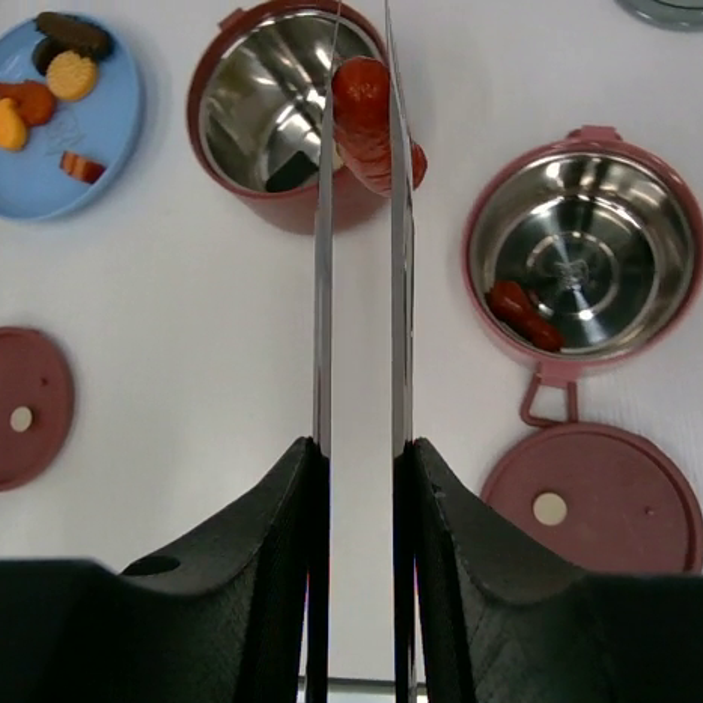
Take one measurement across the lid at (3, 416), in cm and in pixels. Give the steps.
Real span ≈ 14.2 cm
Edge pixels: (3, 328), (3, 489)
Span in pixels = 489 - 328 = 161 px
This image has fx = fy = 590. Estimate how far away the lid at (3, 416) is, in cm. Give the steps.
Distance from the camera = focal length · real span / span in pixels = 590 · 14.2 / 161 = 52.0 cm
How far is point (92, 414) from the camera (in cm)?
49.7
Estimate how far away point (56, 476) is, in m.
0.50
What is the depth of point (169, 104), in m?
0.52
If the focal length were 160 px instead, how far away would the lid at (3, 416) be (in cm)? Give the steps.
Distance from the camera = focal length · real span / span in pixels = 160 · 14.2 / 161 = 14.1 cm
